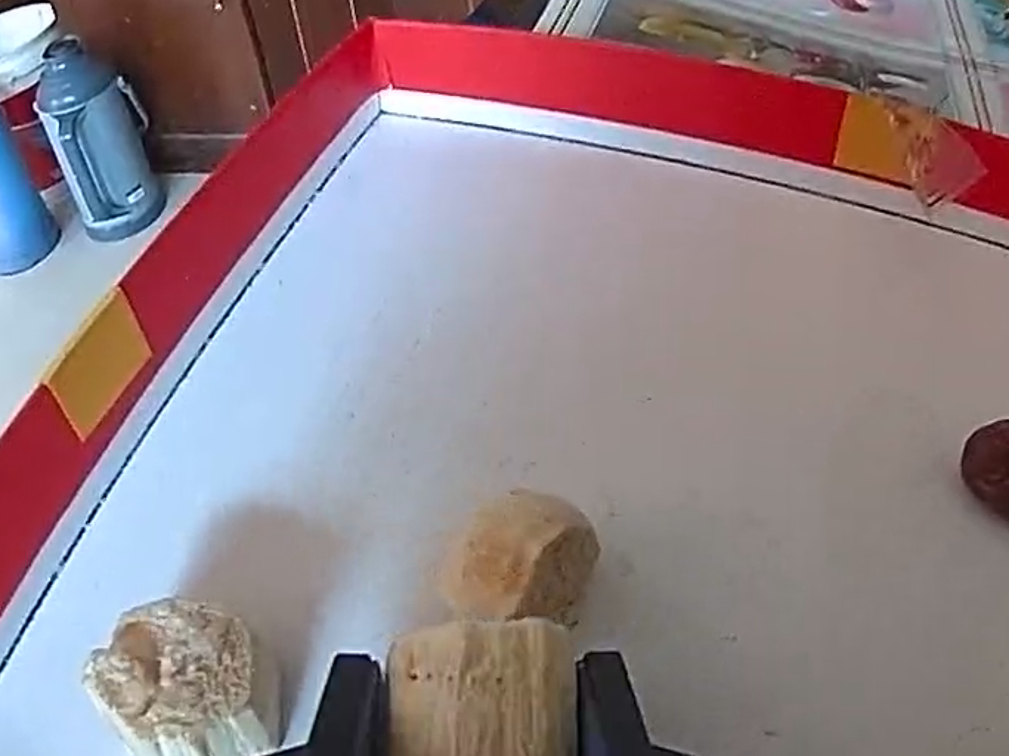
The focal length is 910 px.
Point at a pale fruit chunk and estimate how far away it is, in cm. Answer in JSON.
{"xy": [483, 697], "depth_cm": 10.1}
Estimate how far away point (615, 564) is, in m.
0.14
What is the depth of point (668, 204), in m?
0.20
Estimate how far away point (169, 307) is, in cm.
16.6
